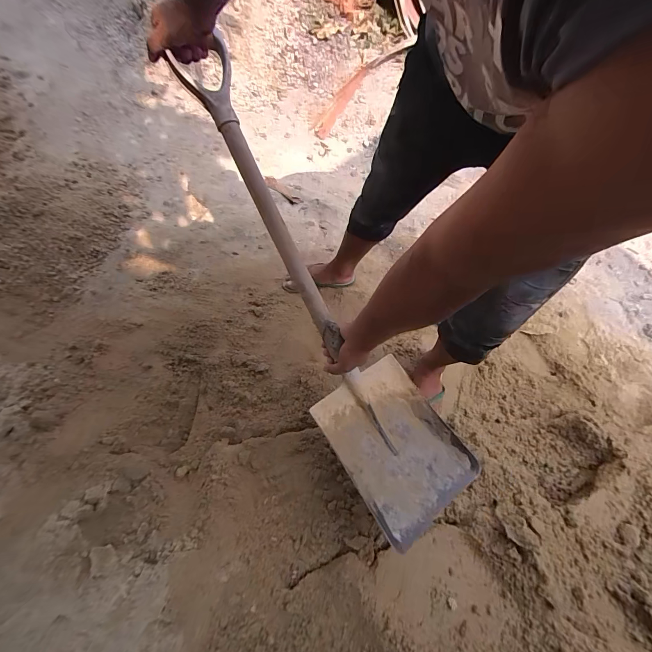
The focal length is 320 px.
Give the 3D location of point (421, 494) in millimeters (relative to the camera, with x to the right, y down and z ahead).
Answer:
(185, 327, 631)

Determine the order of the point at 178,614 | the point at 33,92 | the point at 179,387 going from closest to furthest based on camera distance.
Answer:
the point at 178,614 → the point at 179,387 → the point at 33,92

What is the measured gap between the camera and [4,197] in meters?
1.16

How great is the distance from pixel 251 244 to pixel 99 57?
175.9 cm

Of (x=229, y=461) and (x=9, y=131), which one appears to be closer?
(x=229, y=461)

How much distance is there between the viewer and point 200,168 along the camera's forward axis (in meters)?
1.47

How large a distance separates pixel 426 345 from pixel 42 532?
1056 millimetres

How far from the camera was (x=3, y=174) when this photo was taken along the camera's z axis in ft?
4.57

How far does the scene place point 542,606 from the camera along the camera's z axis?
23.44 inches

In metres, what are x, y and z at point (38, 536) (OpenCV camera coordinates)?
(-0.564, 0.413, 0.637)

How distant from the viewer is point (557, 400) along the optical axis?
1.02m

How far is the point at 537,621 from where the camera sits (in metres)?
0.60

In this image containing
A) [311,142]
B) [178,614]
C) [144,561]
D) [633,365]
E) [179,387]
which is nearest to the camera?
[178,614]

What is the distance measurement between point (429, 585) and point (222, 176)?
1.58 m

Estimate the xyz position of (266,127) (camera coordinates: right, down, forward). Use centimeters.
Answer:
(-29.2, -97.9, 160.0)

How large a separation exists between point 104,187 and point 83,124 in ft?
2.11

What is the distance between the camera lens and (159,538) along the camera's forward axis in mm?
662

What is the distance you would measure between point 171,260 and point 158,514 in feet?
2.83

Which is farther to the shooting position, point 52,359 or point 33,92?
point 33,92

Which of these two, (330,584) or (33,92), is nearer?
(330,584)

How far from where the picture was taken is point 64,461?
2.444ft

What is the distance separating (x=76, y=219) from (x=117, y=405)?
0.76m

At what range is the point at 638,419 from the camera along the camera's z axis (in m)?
1.02
